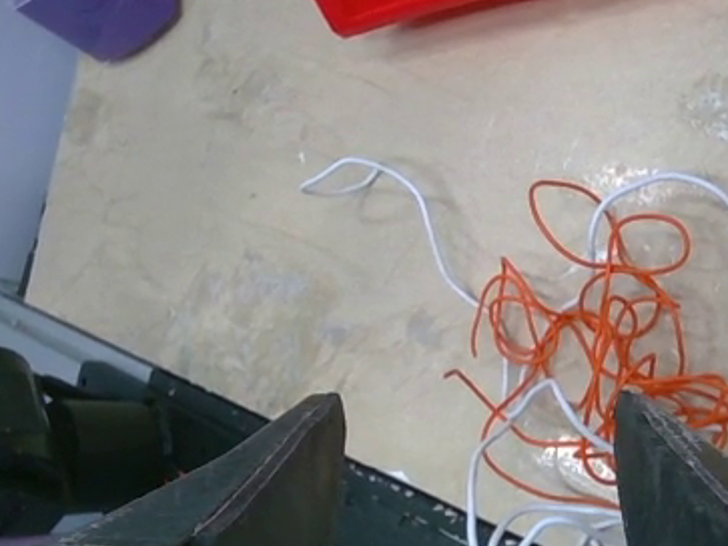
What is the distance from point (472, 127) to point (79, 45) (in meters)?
0.34

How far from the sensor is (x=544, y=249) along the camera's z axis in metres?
0.33

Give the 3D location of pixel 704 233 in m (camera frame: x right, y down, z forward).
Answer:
(0.127, -0.015, 0.281)

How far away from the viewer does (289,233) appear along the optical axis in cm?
44.7

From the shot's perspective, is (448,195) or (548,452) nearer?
(548,452)

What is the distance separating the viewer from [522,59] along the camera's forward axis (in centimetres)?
35.3

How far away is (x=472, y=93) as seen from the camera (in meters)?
0.37

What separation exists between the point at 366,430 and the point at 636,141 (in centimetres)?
18.6

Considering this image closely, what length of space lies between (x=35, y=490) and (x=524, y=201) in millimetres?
266

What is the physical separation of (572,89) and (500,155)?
1.70 inches

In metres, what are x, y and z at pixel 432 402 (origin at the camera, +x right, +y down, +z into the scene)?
(0.031, 0.059, 0.359)

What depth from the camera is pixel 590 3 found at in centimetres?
33.2

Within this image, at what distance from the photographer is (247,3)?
1.663 feet

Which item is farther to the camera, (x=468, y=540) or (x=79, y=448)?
(x=79, y=448)

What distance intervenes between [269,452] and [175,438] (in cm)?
38.2

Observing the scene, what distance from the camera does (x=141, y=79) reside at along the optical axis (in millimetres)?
581

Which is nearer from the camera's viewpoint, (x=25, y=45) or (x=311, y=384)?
(x=311, y=384)

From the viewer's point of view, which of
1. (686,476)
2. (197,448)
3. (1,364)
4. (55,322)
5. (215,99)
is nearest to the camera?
(686,476)

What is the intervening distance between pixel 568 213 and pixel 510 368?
70 mm

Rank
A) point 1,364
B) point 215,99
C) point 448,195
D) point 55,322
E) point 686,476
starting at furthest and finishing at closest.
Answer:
point 55,322, point 215,99, point 1,364, point 448,195, point 686,476

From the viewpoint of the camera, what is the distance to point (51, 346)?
611 millimetres

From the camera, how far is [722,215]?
278mm

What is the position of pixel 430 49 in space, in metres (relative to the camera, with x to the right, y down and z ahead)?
(0.033, -0.110, 0.394)
